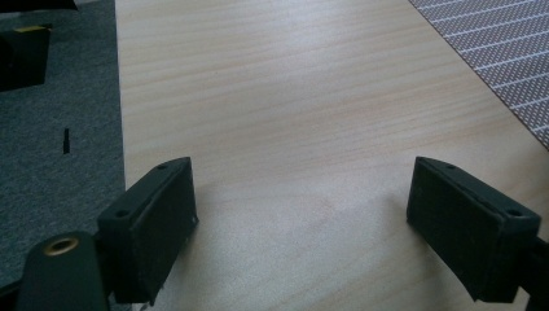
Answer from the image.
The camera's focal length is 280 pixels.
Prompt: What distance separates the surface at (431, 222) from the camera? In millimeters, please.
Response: Roughly 79 millimeters from the viewpoint.

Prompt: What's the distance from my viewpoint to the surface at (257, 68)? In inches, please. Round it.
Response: 6 inches.

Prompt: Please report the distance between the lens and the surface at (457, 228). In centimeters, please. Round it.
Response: The surface at (457, 228) sits about 7 centimeters away.

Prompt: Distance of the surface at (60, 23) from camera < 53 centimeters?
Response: no

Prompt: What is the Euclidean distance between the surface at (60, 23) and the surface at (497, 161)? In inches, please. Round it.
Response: About 63 inches, straight-line.

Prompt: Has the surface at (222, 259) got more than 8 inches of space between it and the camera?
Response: no

